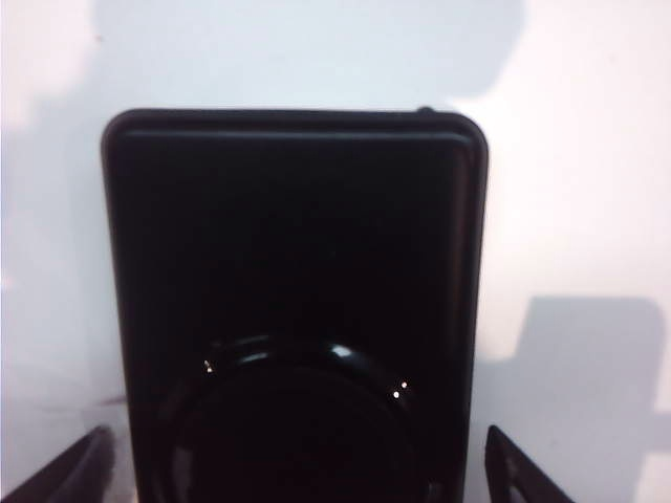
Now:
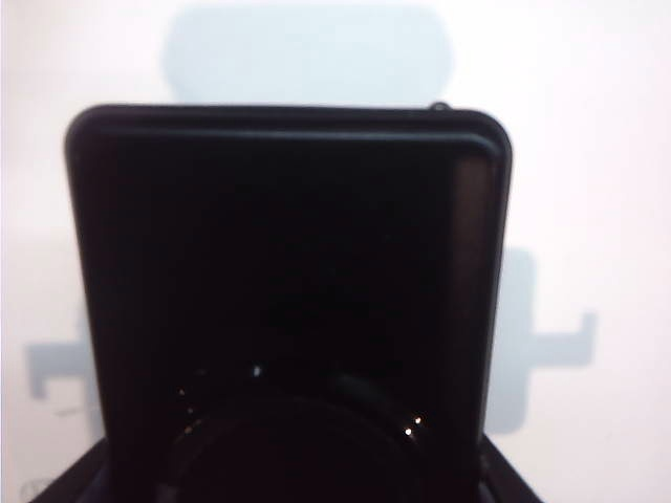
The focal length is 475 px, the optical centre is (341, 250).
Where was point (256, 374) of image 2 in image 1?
moved
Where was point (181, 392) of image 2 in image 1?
moved
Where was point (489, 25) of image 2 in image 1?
out of view
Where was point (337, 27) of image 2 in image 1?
out of view
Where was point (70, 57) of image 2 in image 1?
out of view
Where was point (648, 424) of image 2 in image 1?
out of view
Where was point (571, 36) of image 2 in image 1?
out of view
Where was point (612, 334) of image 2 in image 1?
out of view
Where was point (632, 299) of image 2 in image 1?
out of view
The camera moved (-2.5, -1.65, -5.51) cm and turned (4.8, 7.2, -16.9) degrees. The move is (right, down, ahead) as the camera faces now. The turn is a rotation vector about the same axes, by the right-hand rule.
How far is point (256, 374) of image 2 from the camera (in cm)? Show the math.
In image 1: it moved, so can't triangulate
Depth by eye: about 7.9 cm
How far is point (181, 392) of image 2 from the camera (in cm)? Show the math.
In image 1: it moved, so can't triangulate
Depth by eye: about 8.1 cm
